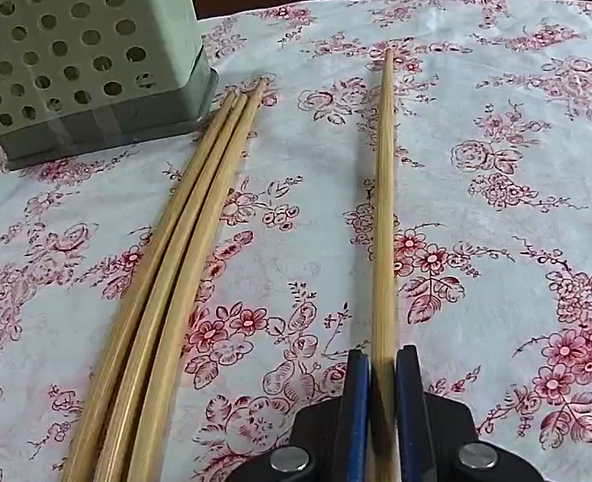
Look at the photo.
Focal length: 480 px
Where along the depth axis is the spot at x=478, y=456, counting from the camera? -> 7.0 cm
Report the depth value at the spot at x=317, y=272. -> 15.1 cm
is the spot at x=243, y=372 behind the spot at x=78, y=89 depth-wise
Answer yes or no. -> No
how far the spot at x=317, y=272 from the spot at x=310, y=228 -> 1.9 cm
